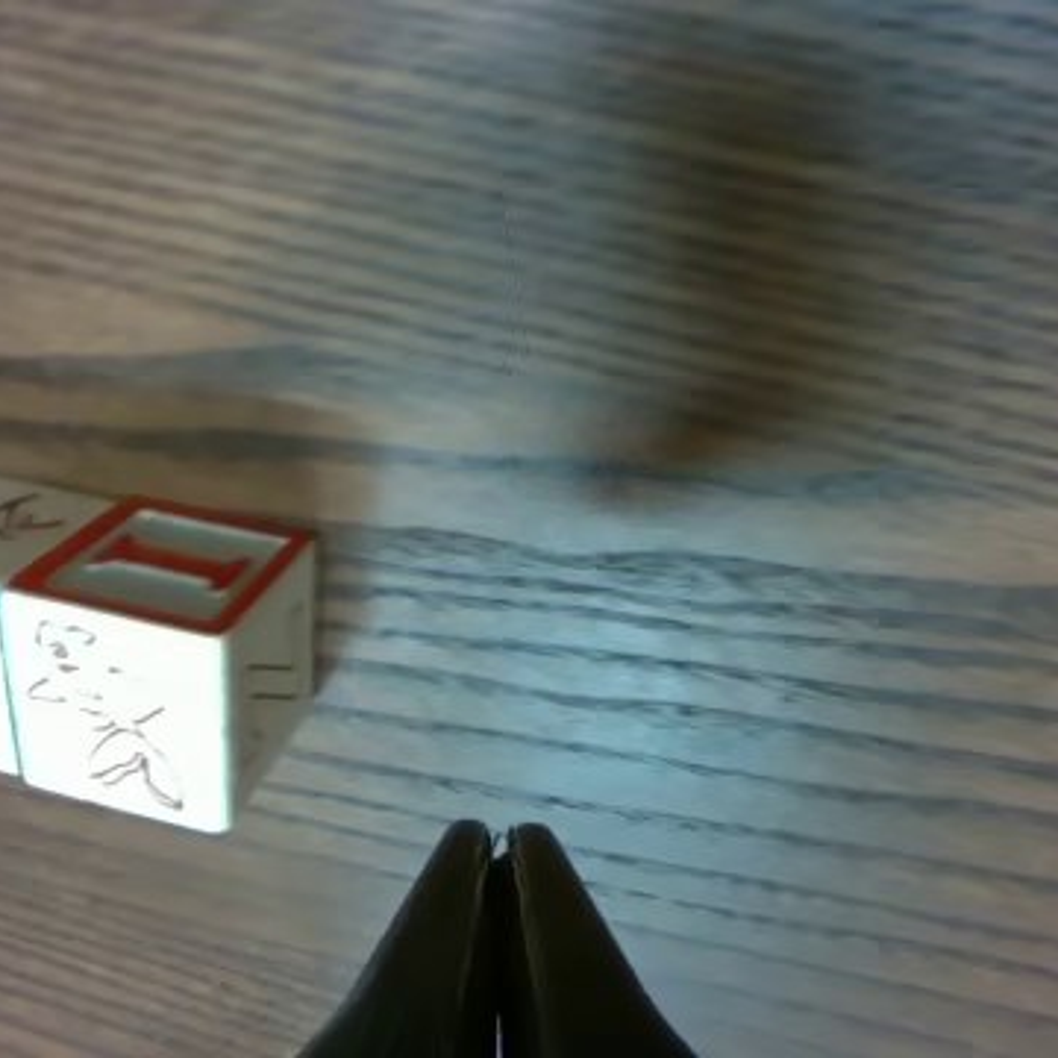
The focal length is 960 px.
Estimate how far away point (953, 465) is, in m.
0.113
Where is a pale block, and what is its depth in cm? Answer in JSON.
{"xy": [160, 615], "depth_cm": 11.3}
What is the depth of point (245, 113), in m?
0.113
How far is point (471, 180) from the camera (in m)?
0.111
